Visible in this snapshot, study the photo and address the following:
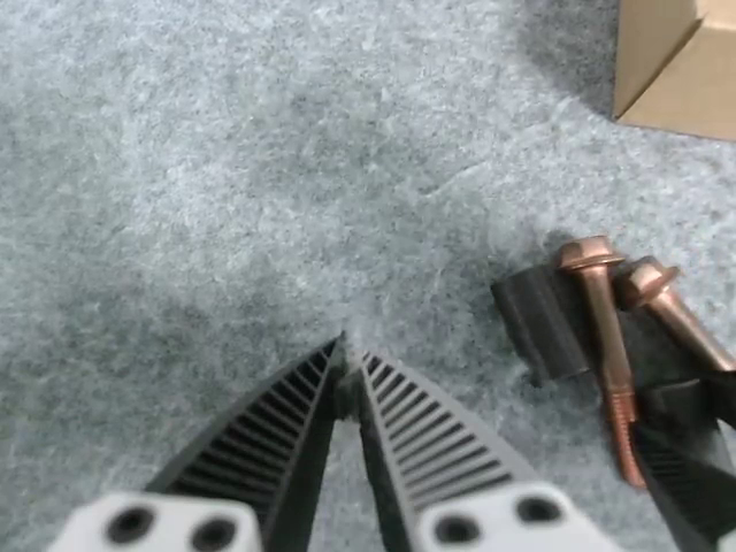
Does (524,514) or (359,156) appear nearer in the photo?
(524,514)

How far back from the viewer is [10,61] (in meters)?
0.185

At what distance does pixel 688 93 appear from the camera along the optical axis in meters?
0.157

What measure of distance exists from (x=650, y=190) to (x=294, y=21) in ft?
0.449

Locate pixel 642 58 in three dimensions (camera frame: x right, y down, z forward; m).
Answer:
(0.085, -0.068, 0.161)

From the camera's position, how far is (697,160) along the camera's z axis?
175mm

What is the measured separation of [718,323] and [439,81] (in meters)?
0.119

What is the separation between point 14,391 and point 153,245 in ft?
0.193

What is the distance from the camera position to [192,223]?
16.8cm

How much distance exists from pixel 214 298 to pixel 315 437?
0.237ft

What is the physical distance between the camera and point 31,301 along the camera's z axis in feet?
0.533

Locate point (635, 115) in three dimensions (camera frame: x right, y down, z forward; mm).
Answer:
(88, -53, 171)

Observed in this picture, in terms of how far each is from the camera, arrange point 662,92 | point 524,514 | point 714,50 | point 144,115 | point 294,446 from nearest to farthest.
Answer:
1. point 524,514
2. point 294,446
3. point 714,50
4. point 662,92
5. point 144,115

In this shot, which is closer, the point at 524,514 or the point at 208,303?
the point at 524,514

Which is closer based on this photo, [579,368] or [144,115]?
[579,368]

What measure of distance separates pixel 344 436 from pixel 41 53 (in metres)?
0.171

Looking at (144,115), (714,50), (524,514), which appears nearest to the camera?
(524,514)

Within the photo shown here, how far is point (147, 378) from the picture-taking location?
15.6 centimetres

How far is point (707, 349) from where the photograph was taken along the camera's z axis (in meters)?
0.151

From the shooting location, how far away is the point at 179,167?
6.83 inches

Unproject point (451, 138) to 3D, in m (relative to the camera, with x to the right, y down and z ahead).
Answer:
(0.028, -0.047, 0.177)

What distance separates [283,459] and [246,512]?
1.9 centimetres

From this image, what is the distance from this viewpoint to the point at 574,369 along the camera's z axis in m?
0.144
